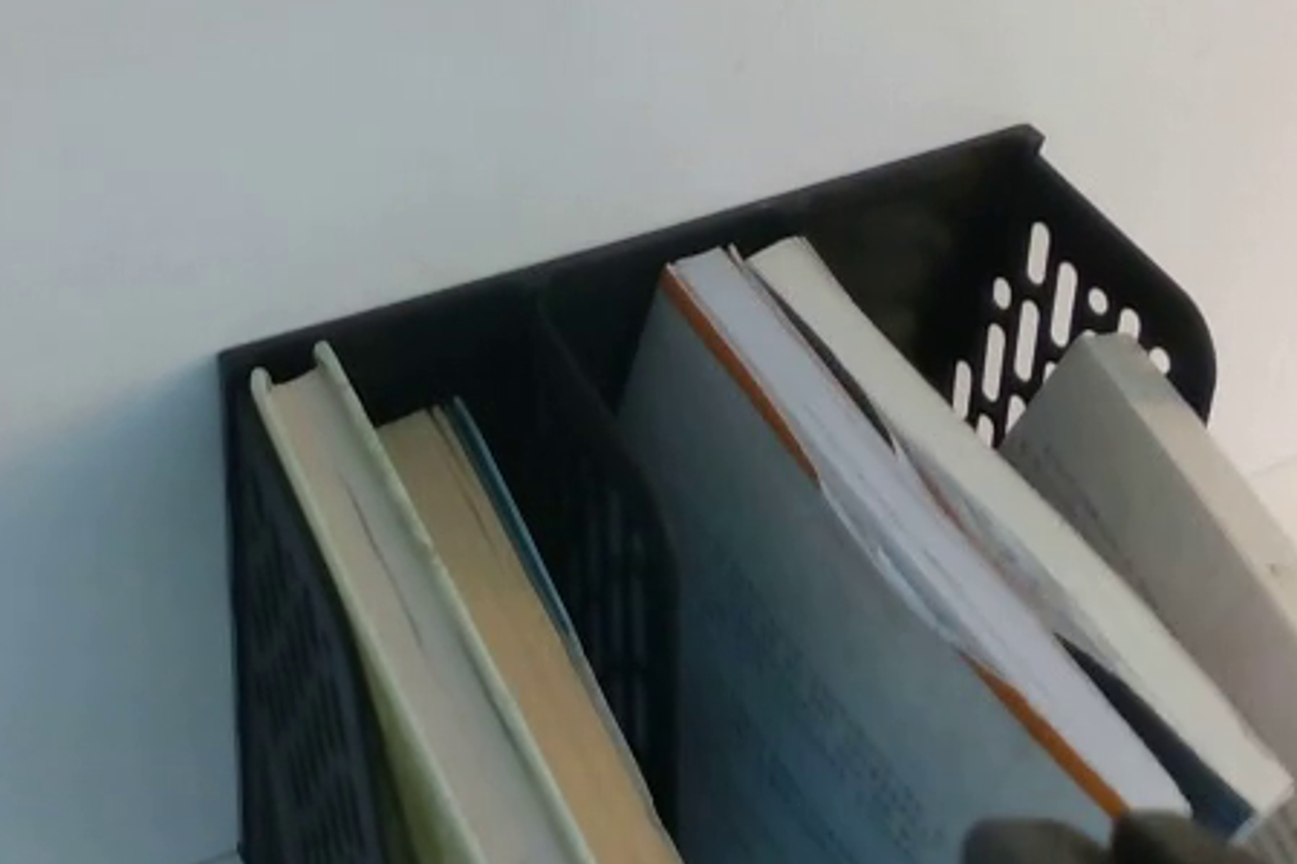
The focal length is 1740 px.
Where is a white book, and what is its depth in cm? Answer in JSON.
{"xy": [1232, 781], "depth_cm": 37.0}
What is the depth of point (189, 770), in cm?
58.5
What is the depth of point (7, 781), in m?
0.543
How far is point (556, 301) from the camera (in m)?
0.446
